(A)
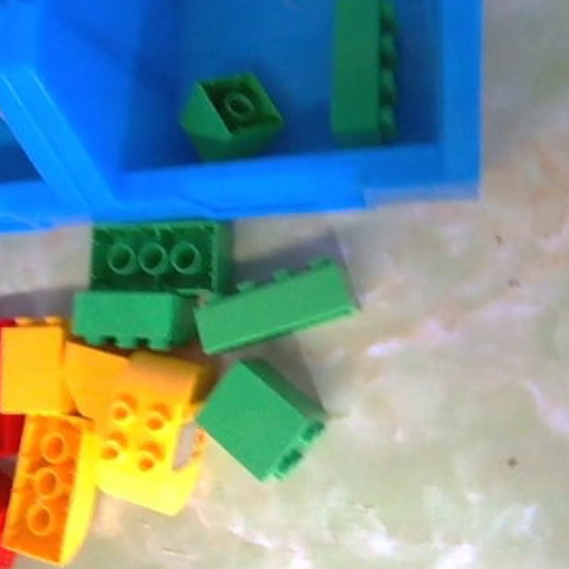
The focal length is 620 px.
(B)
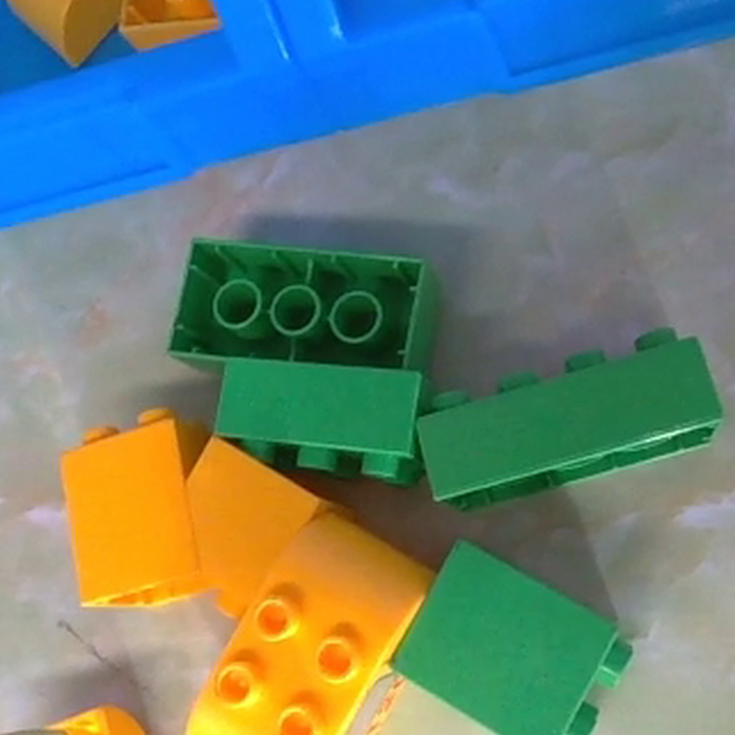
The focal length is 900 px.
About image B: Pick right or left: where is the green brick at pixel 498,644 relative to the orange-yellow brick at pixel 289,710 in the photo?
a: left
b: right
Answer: b
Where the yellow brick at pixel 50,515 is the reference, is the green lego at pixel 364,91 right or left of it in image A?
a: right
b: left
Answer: a
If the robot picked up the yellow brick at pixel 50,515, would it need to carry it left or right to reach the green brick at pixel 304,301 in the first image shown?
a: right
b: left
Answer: a
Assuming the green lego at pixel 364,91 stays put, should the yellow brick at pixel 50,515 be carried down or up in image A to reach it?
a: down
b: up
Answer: b
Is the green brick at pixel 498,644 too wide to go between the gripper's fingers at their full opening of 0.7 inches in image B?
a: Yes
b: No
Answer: a
